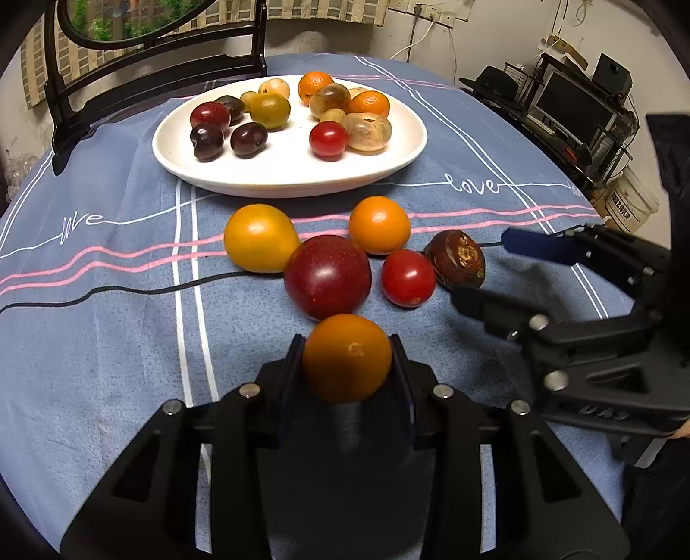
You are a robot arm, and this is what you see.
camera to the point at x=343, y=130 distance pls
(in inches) 7.5
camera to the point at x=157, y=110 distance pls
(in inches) 10.0
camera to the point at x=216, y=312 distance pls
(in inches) 5.1
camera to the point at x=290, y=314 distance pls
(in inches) 5.3
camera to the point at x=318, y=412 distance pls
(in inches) 4.3
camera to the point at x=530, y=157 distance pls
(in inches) 11.6
